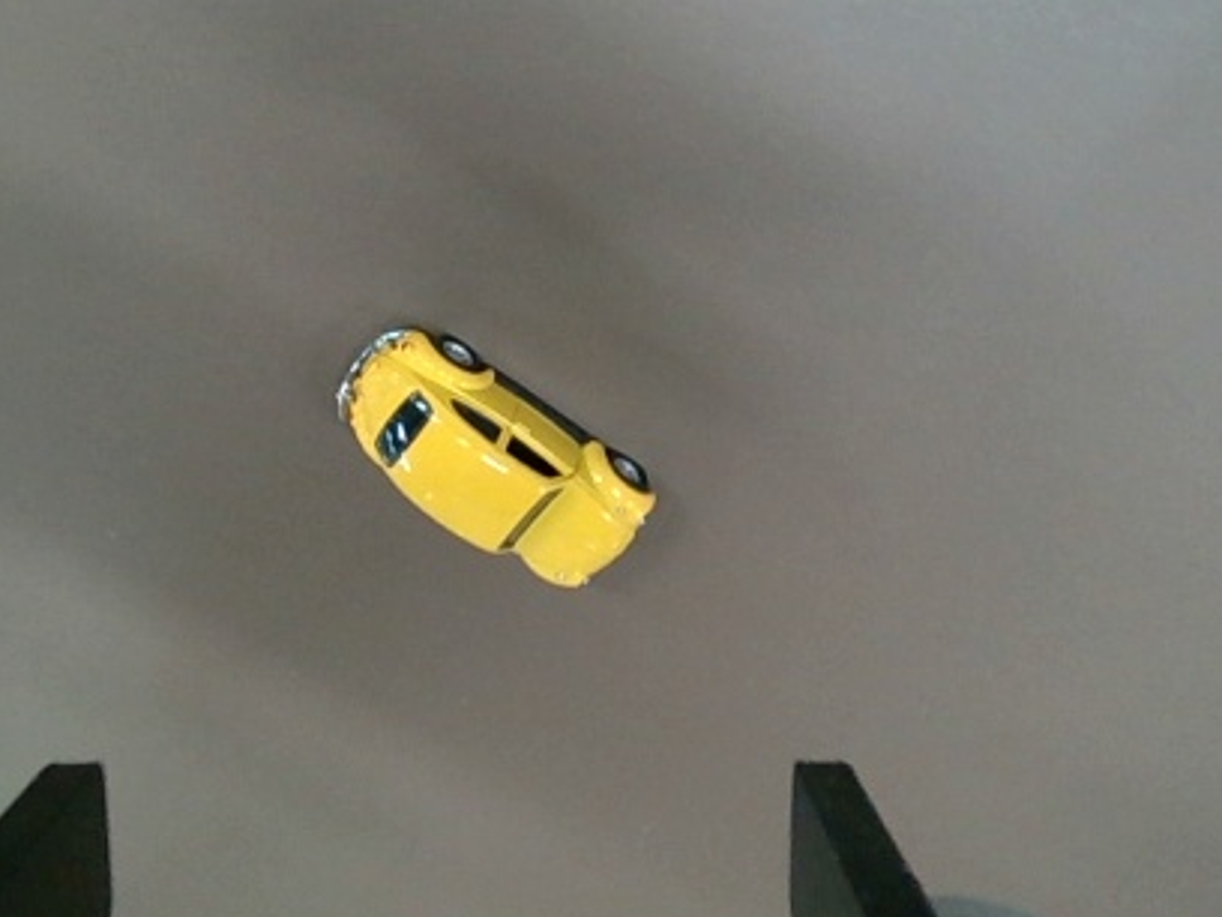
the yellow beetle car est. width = 5 centimeters
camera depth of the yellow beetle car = 36 centimeters
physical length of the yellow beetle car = 11 centimeters
